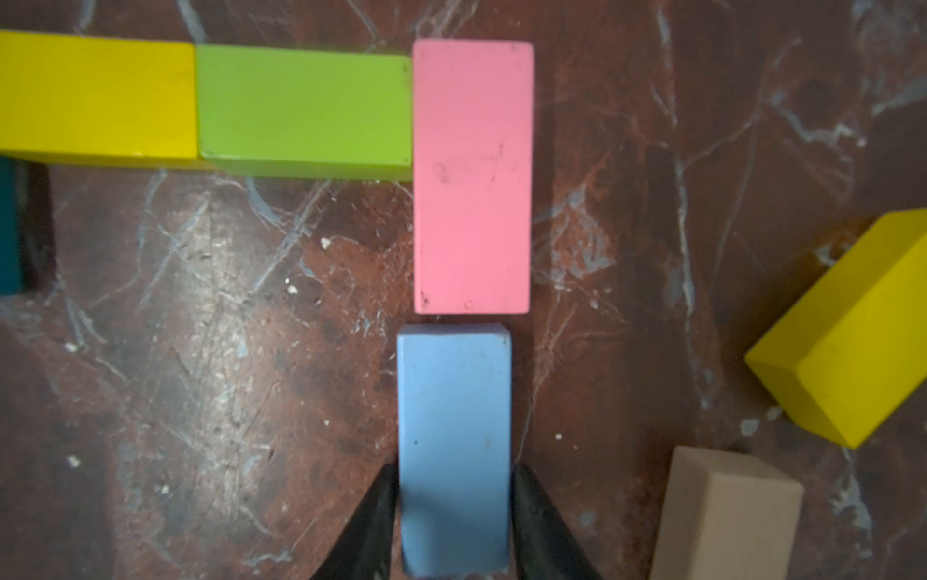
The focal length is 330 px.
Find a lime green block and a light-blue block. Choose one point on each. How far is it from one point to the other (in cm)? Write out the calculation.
Lime green block: pixel (301, 113), depth: about 7.7 cm
Light-blue block: pixel (455, 359), depth: about 8.0 cm
Gap in the image plane: about 6.6 cm
Depth gap = 8.0 - 7.7 = 0.3 cm
Straight-line distance = sqrt(gap in the image plane^2 + depth gap^2) = sqrt(6.6^2 + 0.3^2) = 6.6 cm
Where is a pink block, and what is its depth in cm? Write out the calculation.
Location: (474, 77)
Edge pixels: (414, 176), (531, 176)
Size in the image = 531 - 414 = 117 px
Actual size: about 2.8 cm
Depth = focal length * actual size / size in the image = 330 * 2.8 / 117 = 7.9 cm
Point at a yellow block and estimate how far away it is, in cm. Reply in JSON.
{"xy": [98, 99], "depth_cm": 7.4}
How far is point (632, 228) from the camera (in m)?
0.097
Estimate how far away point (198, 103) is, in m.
0.076
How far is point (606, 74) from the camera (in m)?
0.093
